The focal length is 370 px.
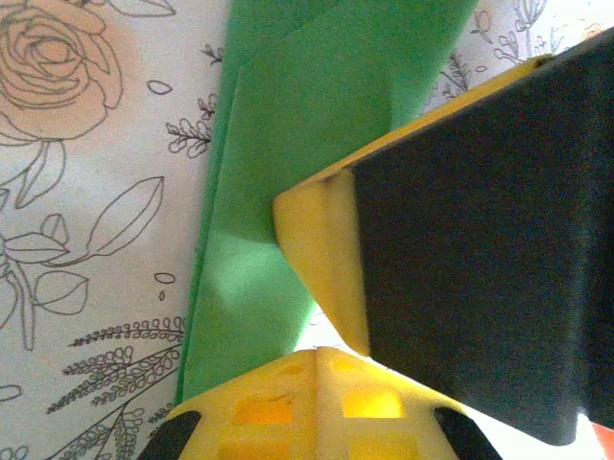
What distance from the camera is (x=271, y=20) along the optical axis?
8.8 centimetres

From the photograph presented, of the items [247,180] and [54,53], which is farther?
[247,180]

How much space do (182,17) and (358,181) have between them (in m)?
0.054

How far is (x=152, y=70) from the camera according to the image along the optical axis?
0.248ft

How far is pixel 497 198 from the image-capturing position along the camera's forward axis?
4.6 cm

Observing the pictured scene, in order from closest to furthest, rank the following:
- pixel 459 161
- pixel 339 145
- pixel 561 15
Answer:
pixel 459 161, pixel 339 145, pixel 561 15

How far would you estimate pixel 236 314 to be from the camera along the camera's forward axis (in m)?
0.093

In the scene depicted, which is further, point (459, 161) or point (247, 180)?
point (247, 180)

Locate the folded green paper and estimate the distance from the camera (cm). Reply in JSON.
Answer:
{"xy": [288, 125], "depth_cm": 9.2}

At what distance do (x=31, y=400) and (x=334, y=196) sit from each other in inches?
2.77

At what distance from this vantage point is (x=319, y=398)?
67 mm

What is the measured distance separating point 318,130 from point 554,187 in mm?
63

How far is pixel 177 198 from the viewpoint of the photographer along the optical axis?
8.2 centimetres

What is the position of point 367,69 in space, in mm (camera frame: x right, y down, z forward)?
(16, -44, 103)

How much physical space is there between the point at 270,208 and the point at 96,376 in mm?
52

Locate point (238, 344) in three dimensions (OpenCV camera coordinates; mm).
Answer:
(-18, 29, 94)

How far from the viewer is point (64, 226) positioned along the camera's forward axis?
7.1 centimetres

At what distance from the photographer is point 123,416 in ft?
0.267
